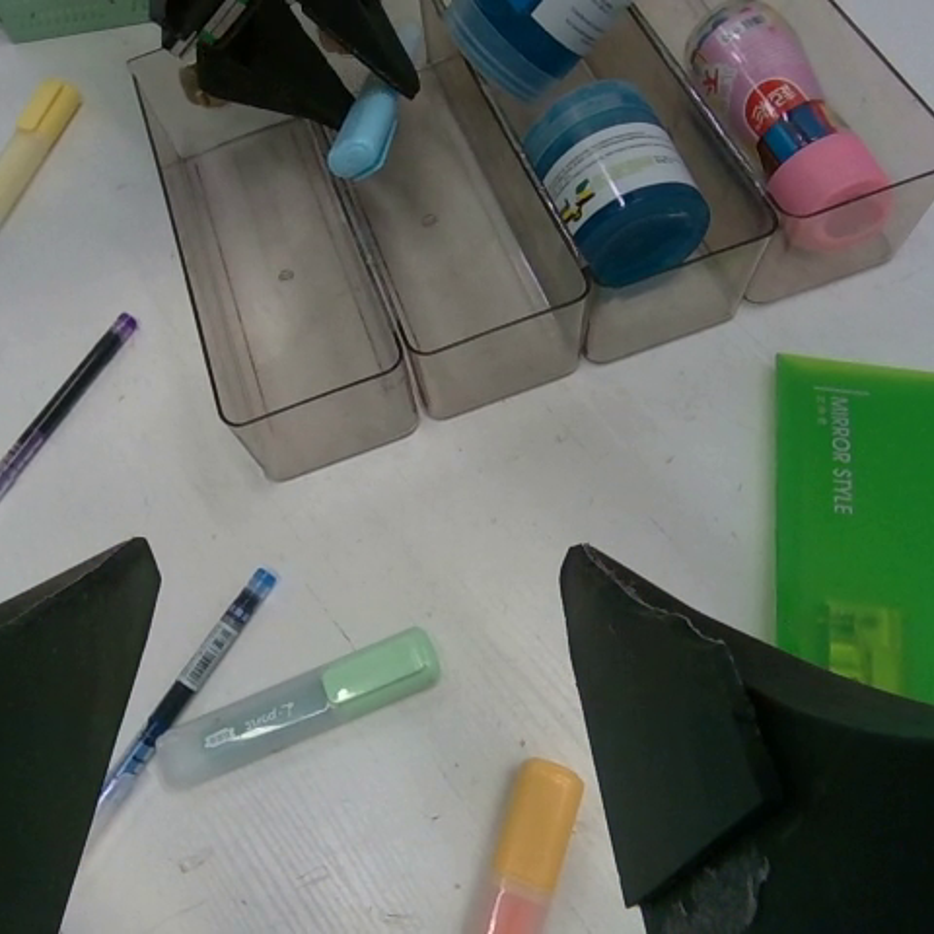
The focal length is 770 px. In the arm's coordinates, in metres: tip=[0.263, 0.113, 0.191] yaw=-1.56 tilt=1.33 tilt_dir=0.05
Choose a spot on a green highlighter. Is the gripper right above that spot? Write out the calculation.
Green highlighter: pixel (399, 666)
Going straight down, the gripper lands at: (432, 703)
Gap right in the image ≈ -0.011 m
Gap up in the image ≈ 0.012 m
Image right, in the arm's axes = (cos(yaw), sin(yaw)) = (cos(-1.56), sin(-1.56)) = (0.011, -1.000)
Image up, in the arm's axes = (-sin(yaw), cos(yaw)) = (1.000, 0.011)
Move = gap right × image right + gap up × image up = -0.011 × (0.011, -1.000) + 0.012 × (1.000, 0.011) = (0.012, 0.011) m
Target = tip + move = (0.263, 0.113) + (0.012, 0.011) = (0.275, 0.124) m
Distance to move = √(0.012² + 0.011²) = 0.016 m
Lined up (within 0.02 m)? 0.016 < 0.02, so yes
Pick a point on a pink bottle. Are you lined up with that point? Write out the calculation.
Pink bottle: pixel (754, 76)
Going straight down, the gripper lands at: (432, 703)
Gap right in the image ≈ 0.159 m
Gap up in the image ≈ 0.272 m
Image right, in the arm's axes = (cos(yaw), sin(yaw)) = (cos(-1.56), sin(-1.56)) = (0.011, -1.000)
Image up, in the arm's axes = (-sin(yaw), cos(yaw)) = (1.000, 0.011)
Move = gap right × image right + gap up × image up = 0.159 × (0.011, -1.000) + 0.272 × (1.000, 0.011) = (0.274, -0.156) m
Target = tip + move = (0.263, 0.113) + (0.274, -0.156) = (0.537, -0.043) m
Distance to move = √(0.274² + (-0.156)²) = 0.315 m
Lined up (within 0.02 m)? 0.315 ≥ 0.02, so no
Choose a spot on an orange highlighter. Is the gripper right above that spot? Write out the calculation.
Orange highlighter: pixel (547, 796)
Going straight down, the gripper lands at: (432, 703)
Gap right in the image ≈ 0.043 m
Gap up in the image ≈ -0.035 m
Image right, in the arm's axes = (cos(yaw), sin(yaw)) = (cos(-1.56), sin(-1.56)) = (0.011, -1.000)
Image up, in the arm's axes = (-sin(yaw), cos(yaw)) = (1.000, 0.011)
Move = gap right × image right + gap up × image up = 0.043 × (0.011, -1.000) + (-0.035) × (1.000, 0.011) = (-0.035, -0.043) m
Target = tip + move = (0.263, 0.113) + (-0.035, -0.043) = (0.228, 0.070) m
Distance to move = √((-0.035)² + (-0.043)²) = 0.055 m
Lined up (within 0.02 m)? 0.055 ≥ 0.02, so no
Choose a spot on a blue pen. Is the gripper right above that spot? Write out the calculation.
Blue pen: pixel (265, 584)
Going straight down, the gripper lands at: (432, 703)
Gap right in the image ≈ -0.071 m
Gap up in the image ≈ 0.051 m
Image right, in the arm's axes = (cos(yaw), sin(yaw)) = (cos(-1.56), sin(-1.56)) = (0.011, -1.000)
Image up, in the arm's axes = (-sin(yaw), cos(yaw)) = (1.000, 0.011)
Move = gap right × image right + gap up × image up = -0.071 × (0.011, -1.000) + 0.051 × (1.000, 0.011) = (0.050, 0.072) m
Target = tip + move = (0.263, 0.113) + (0.050, 0.072) = (0.313, 0.185) m
Distance to move = √(0.050² + 0.072²) = 0.088 m
Lined up (within 0.02 m)? 0.088 ≥ 0.02, so no
